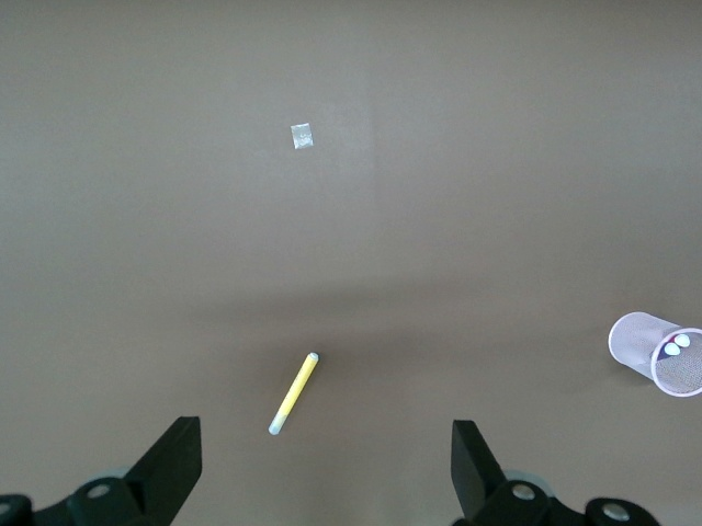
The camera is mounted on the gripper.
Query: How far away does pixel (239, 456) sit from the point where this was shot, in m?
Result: Roughly 0.61 m
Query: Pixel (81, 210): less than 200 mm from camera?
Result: Nope
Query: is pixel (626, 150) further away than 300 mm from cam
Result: Yep
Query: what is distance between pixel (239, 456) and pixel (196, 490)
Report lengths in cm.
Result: Roughly 8 cm
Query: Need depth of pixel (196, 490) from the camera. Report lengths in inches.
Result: Roughly 24 in
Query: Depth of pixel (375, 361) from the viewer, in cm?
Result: Roughly 60 cm
